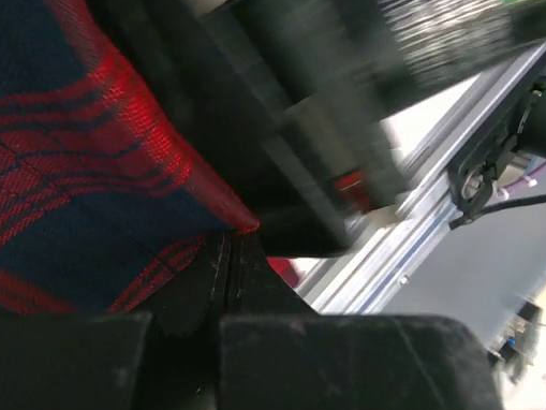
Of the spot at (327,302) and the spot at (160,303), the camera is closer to the spot at (160,303).
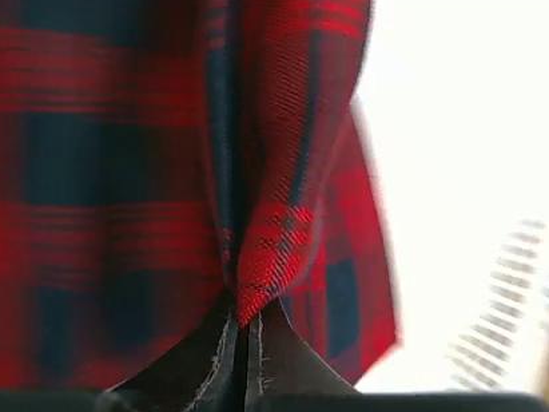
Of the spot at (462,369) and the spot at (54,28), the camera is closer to the spot at (54,28).
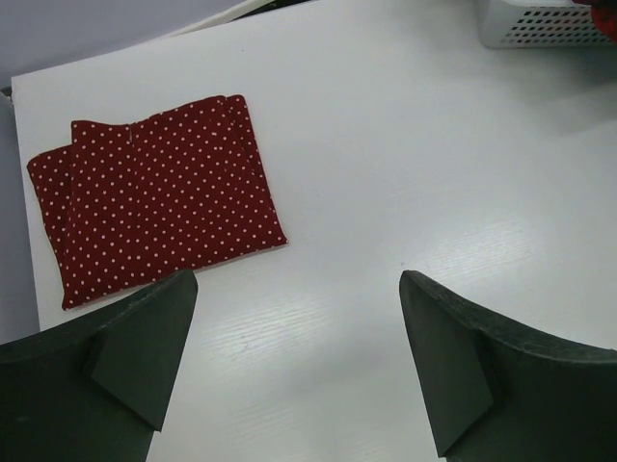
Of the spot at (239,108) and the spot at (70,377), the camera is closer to the spot at (70,377).
